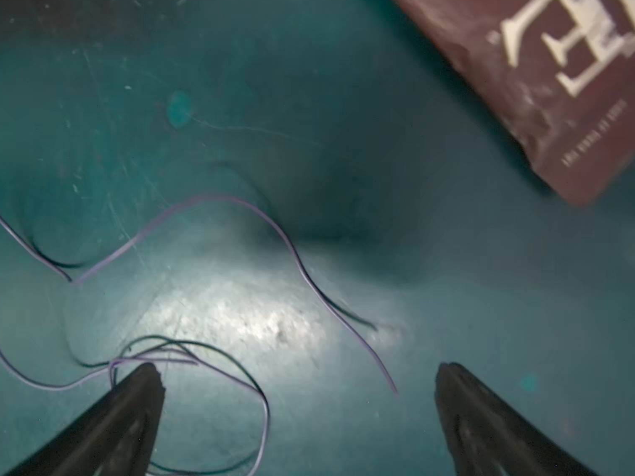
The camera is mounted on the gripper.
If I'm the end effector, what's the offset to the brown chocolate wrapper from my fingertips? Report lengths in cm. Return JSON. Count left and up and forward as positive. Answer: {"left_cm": -10.1, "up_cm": 9.4, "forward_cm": 5.9}
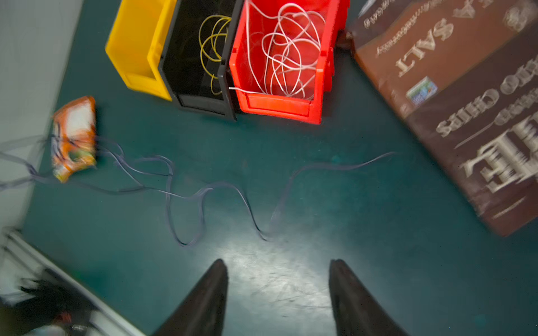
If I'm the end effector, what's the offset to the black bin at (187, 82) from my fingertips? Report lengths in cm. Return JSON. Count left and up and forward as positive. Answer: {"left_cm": 15.4, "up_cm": 6.0, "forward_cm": 28.4}
